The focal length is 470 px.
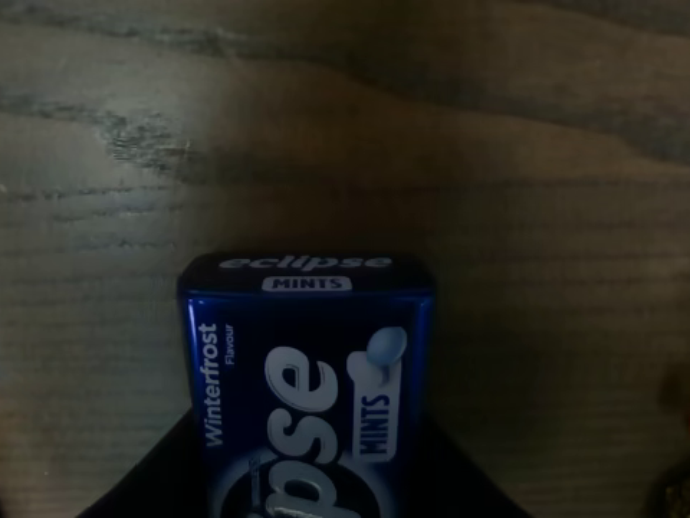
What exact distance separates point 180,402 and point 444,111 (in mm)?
75

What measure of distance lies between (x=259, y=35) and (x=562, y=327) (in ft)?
0.256

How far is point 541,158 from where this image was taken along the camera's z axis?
0.085 metres

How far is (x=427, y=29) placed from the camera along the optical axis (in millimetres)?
78

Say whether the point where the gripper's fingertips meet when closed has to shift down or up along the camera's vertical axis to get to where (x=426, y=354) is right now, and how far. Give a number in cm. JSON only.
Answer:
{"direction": "up", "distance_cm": 1.8}

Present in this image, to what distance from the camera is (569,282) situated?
92mm

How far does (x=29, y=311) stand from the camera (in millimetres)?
86

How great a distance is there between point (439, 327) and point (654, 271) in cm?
4.2

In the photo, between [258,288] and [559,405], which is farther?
[559,405]

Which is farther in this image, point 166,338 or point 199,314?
point 166,338

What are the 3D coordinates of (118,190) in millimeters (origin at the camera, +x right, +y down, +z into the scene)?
(-40, -12, 81)

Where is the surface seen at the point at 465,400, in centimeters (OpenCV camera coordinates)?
(2.4, 2.9, 9.7)

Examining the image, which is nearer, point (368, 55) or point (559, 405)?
point (368, 55)

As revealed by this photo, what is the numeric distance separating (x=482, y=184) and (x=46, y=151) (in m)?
0.077

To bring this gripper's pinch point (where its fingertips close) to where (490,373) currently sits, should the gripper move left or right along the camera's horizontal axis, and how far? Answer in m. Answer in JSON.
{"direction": "right", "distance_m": 0.035}

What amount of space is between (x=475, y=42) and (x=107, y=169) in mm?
66

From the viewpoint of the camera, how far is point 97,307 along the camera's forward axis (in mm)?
87

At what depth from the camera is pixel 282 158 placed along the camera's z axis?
0.082m

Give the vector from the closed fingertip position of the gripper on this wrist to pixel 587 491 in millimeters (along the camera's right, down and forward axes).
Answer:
(59, 20, 7)

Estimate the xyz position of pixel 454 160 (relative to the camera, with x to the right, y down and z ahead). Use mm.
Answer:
(19, -17, 84)

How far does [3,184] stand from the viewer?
8.0 centimetres

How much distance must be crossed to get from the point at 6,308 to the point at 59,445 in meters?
0.031

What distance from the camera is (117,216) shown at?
8.3cm

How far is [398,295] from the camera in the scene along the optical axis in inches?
2.54

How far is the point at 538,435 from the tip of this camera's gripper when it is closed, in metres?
0.047
